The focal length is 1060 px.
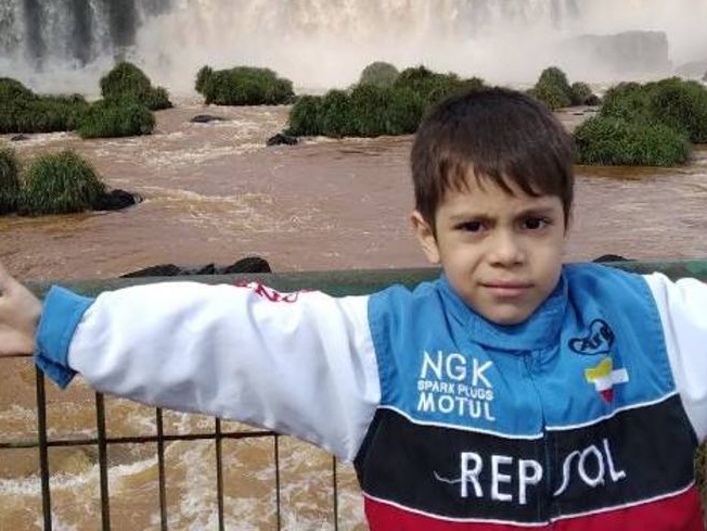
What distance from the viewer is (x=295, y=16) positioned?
34646 millimetres

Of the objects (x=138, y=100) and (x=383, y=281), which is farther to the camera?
(x=138, y=100)

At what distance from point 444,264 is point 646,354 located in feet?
1.14

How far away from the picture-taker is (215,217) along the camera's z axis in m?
12.5

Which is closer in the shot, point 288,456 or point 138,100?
point 288,456

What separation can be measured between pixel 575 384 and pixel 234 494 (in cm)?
356

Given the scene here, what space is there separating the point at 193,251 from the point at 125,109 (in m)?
10.8

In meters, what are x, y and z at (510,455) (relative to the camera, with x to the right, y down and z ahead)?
(0.23, 0.28, 1.59)

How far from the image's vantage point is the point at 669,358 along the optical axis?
1.66m

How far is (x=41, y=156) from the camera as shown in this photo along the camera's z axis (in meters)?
13.5

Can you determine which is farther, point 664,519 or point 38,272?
point 38,272

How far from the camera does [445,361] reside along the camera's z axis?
5.41 ft

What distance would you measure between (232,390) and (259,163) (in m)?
15.7

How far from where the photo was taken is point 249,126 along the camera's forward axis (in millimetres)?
22239

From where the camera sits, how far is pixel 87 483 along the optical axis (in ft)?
16.8

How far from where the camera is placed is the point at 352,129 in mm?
20871

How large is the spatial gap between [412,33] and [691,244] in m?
26.8

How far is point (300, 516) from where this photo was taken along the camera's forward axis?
4761 millimetres

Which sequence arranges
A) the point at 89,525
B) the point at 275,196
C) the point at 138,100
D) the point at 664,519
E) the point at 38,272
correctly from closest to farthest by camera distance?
the point at 664,519 < the point at 89,525 < the point at 38,272 < the point at 275,196 < the point at 138,100

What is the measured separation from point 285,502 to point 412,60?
31758 millimetres

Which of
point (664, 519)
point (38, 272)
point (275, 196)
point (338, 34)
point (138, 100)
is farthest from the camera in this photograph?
point (338, 34)

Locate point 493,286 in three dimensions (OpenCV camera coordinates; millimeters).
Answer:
(219, 31, 1662)

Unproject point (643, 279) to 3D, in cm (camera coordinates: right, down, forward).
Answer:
(47, 2, 172)
